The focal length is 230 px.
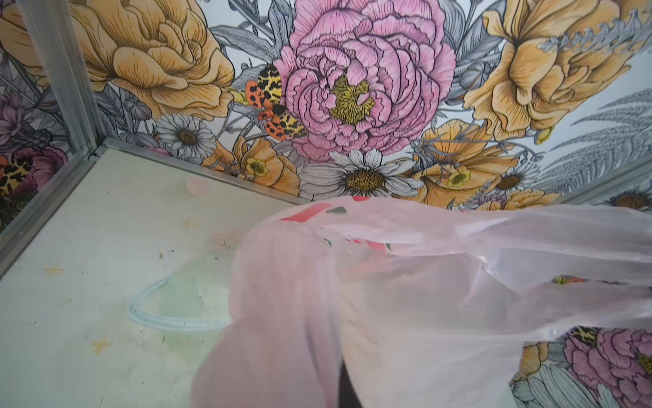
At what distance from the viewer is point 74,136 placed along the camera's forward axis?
0.48 m

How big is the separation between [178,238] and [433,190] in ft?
2.13

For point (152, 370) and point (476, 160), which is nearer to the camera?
point (152, 370)

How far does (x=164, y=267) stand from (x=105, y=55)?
0.37m

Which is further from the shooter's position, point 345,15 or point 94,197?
point 94,197

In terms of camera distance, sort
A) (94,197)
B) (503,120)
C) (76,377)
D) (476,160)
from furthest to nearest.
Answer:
(476,160) > (503,120) > (94,197) > (76,377)

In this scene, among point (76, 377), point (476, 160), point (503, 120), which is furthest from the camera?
point (476, 160)

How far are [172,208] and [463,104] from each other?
0.64m

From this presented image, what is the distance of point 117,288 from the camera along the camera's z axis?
381 mm

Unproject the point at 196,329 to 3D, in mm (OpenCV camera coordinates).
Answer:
(-211, 217, 398)

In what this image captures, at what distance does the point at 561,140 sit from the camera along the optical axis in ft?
1.73

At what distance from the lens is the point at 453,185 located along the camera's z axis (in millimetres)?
640

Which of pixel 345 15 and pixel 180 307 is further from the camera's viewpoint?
pixel 180 307

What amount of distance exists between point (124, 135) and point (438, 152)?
29.23 inches

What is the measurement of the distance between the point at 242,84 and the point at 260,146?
14.1cm

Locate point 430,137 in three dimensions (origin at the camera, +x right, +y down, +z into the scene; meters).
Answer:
(0.257, -0.126, 0.523)

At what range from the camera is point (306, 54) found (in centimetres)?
40.1

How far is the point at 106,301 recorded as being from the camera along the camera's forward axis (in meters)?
0.37

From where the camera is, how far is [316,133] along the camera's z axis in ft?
1.70

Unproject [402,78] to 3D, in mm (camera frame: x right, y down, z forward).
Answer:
(160, -206, 430)

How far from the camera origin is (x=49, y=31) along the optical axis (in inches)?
13.94

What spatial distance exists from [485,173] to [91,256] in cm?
87.2

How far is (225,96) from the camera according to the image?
45.8 centimetres
